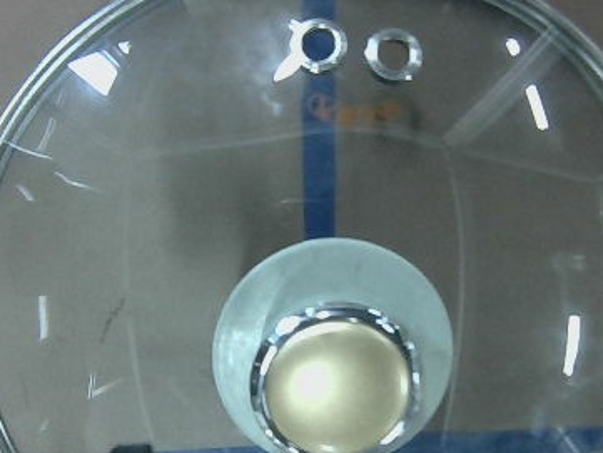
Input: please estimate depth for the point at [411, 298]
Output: From the viewpoint of this photo, the point at [411, 298] is 196 millimetres away.
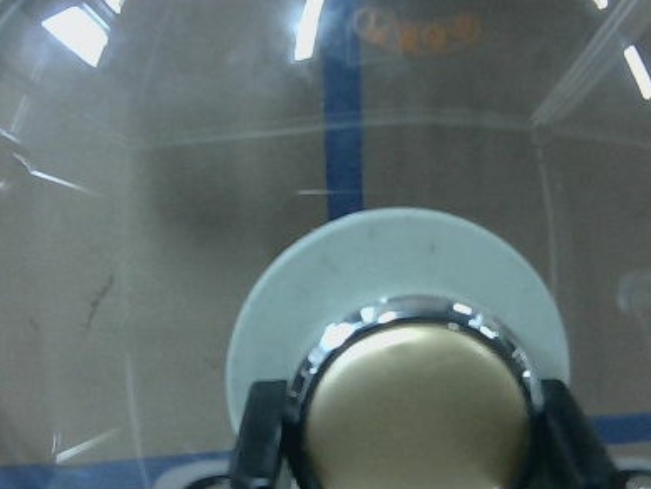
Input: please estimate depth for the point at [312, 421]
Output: From the viewpoint of this photo, the point at [312, 421] is 137 millimetres away.
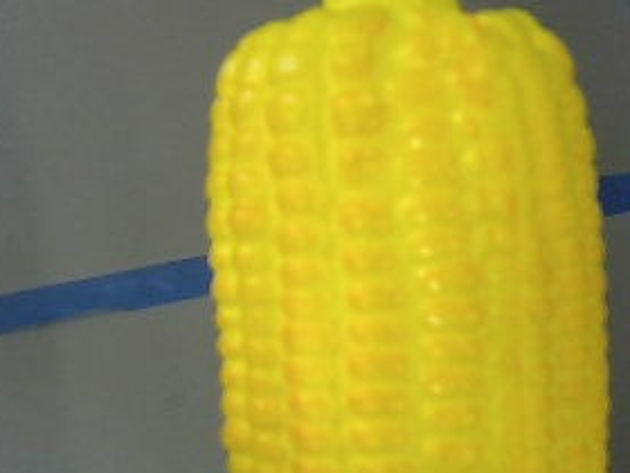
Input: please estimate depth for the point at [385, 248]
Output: From the viewpoint of this photo, the point at [385, 248] is 114 millimetres away.
